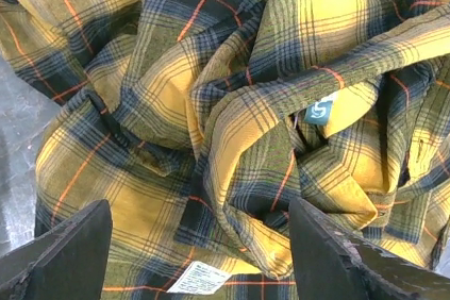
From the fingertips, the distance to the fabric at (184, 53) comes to 13 centimetres.
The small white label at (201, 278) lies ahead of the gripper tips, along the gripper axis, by 5 centimetres.
